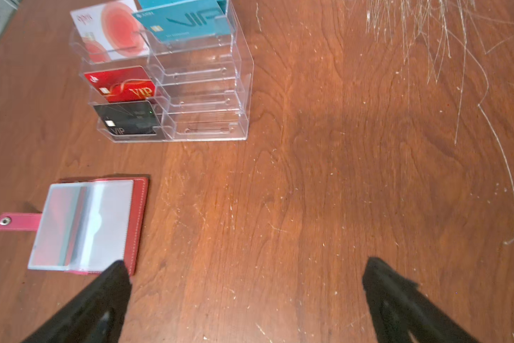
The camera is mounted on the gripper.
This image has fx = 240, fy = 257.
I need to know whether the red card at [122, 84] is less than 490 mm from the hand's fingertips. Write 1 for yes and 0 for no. 1
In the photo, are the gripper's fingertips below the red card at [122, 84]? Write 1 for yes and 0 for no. 1
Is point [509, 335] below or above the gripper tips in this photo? below
